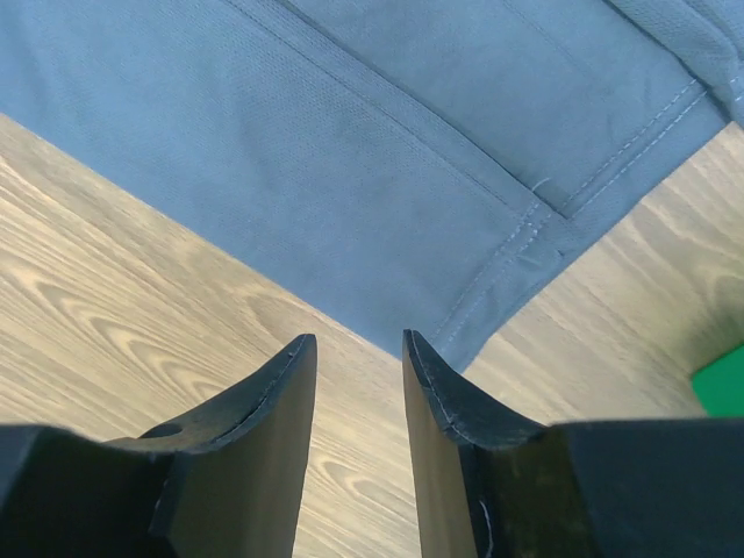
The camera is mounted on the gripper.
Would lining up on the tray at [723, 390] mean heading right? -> Yes.
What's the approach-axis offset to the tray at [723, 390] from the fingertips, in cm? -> 0.9 centimeters.
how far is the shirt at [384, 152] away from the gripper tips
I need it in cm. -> 7.5 centimeters.
